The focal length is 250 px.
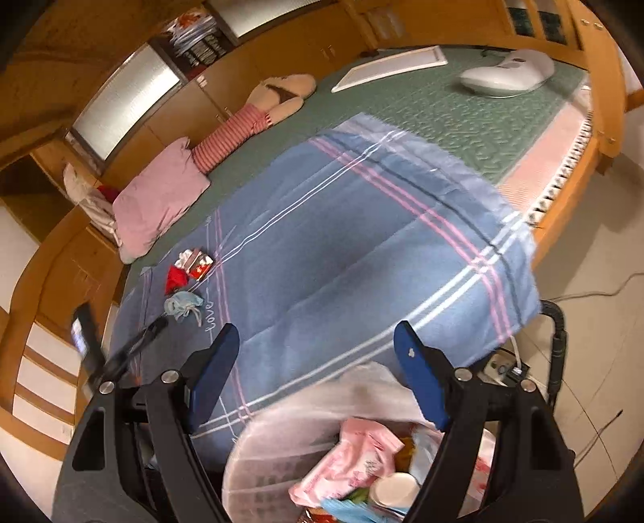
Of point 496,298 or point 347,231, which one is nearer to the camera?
point 496,298

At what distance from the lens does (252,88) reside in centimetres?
115.4

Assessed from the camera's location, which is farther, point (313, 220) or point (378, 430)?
point (313, 220)

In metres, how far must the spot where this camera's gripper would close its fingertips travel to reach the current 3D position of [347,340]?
0.14

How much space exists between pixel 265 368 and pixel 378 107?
666 millimetres

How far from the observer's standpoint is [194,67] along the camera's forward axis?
1.02 meters

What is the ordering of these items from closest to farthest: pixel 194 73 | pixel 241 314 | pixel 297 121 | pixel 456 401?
pixel 456 401 → pixel 241 314 → pixel 297 121 → pixel 194 73

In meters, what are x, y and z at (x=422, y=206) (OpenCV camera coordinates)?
(0.137, -0.073, 0.306)

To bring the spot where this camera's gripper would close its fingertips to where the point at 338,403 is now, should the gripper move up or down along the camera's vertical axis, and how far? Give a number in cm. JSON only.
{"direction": "down", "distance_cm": 7.5}

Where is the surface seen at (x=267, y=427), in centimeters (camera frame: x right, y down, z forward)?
(-5.0, 16.0, 19.8)

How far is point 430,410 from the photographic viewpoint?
0.07 meters

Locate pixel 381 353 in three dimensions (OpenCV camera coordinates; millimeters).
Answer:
(64, 94, 237)

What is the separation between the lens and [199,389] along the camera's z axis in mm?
72

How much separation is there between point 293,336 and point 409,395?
0.17 m

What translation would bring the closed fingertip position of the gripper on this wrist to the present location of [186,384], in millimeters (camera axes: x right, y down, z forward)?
(-48, 7, -58)

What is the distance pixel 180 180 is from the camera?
2.930 ft

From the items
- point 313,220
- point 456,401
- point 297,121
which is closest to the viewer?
point 456,401

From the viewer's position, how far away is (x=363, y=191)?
38.5cm

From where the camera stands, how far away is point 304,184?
0.49 meters

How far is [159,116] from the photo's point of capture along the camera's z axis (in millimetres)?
1035

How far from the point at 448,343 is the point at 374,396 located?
0.13m

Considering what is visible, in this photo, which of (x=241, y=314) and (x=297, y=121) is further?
(x=297, y=121)

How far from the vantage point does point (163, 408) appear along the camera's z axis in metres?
0.06

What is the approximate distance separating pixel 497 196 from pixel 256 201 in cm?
48.9

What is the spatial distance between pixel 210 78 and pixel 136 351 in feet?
4.77

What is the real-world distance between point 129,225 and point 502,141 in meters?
1.27

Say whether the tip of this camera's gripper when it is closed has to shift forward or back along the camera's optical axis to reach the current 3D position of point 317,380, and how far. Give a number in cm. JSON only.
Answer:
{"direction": "forward", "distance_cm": 11.9}
